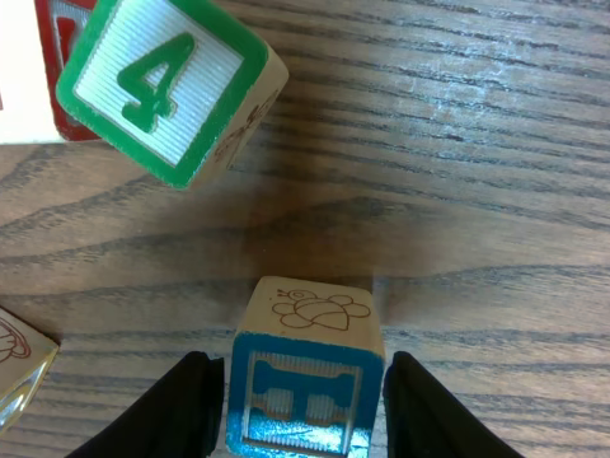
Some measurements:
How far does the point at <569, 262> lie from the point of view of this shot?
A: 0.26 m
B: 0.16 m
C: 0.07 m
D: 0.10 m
D
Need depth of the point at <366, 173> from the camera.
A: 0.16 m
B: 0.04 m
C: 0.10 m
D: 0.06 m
C
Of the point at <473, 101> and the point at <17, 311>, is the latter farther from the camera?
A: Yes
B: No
A
